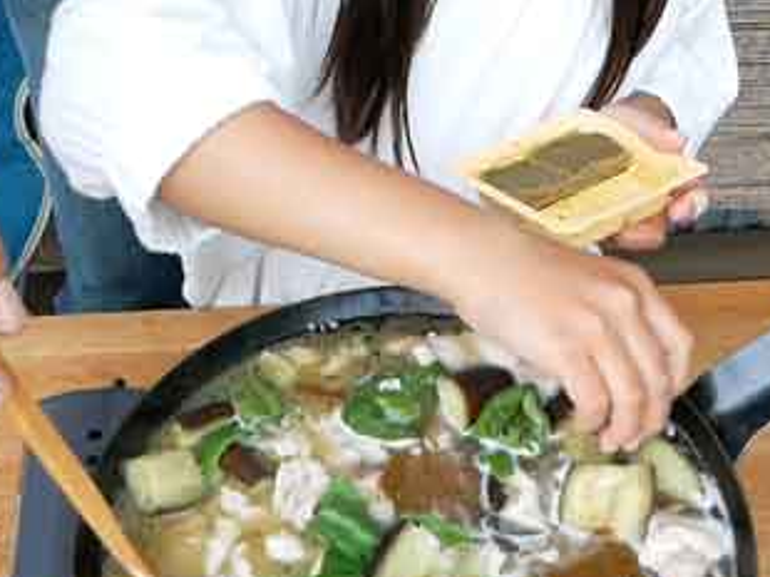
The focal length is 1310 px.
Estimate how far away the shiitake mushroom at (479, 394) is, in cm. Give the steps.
Endpoints: (462, 399), (514, 376)
Physical span ≈ 3.8 cm
Apparent span = √((514 − 462)² + (399 − 376)²) = 57 px
Distance from the camera = focal length × physical span / apparent span = 1310 × 3.8 / 57 = 87.3 cm
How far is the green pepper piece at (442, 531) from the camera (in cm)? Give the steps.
Endpoints: (407, 522), (477, 539)
Physical span ≈ 4.5 cm
Apparent span = √((477 − 407)² + (539 − 522)²) = 72 px
Distance from the camera = focal length × physical span / apparent span = 1310 × 4.5 / 72 = 81.9 cm
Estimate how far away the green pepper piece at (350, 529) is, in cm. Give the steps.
Endpoints: (318, 499), (384, 538)
Physical span ≈ 4.6 cm
Apparent span = √((384 − 318)² + (538 − 499)²) = 77 px
Distance from the camera = focal length × physical span / apparent span = 1310 × 4.6 / 77 = 78.3 cm
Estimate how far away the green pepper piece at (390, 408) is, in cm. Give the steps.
Endpoints: (343, 403), (438, 403)
Physical span ≈ 6.4 cm
Apparent span = 438 − 343 = 95 px
Distance from the camera = focal length × physical span / apparent span = 1310 × 6.4 / 95 = 88.3 cm
